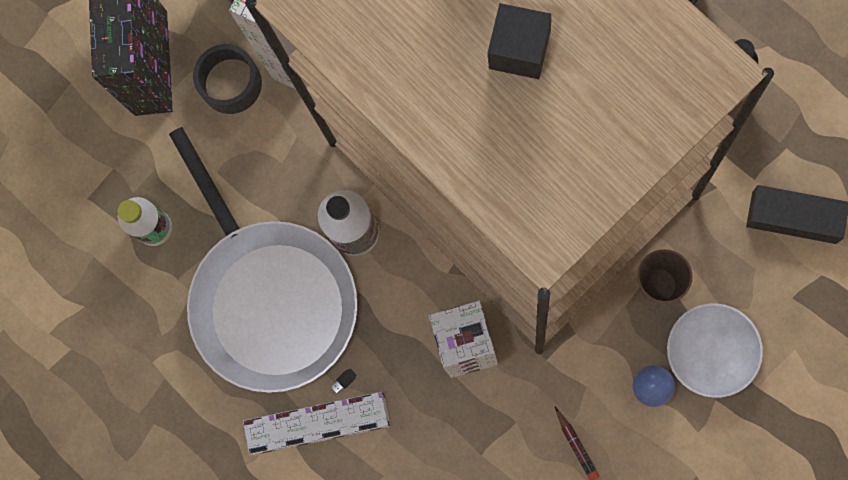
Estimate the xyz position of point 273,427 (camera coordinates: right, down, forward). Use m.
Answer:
(-0.207, 0.258, 1.849)

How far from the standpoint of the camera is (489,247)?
4.944 feet

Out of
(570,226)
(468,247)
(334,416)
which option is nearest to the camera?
(570,226)

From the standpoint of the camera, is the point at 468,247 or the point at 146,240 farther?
the point at 146,240

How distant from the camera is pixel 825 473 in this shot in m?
1.820

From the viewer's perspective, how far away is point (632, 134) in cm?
132.0

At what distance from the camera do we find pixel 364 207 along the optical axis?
1.796 m

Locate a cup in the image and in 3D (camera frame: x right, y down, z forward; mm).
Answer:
(664,276), at (336, 51, 1879)

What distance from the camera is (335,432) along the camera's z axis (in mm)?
1841

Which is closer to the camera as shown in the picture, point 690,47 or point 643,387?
point 690,47

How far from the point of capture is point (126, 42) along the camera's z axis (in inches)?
70.60

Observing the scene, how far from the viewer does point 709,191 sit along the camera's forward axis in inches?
74.76

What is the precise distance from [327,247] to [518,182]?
61.6 cm

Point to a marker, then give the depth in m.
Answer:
(577,447), 1.836 m

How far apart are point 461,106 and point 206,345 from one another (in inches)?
27.72

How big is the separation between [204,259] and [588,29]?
30.05 inches

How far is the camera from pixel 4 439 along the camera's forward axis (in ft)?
6.282

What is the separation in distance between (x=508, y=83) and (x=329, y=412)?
2.221 ft

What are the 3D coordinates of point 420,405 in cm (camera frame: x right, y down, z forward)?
(-0.5, 23.1, 187.8)
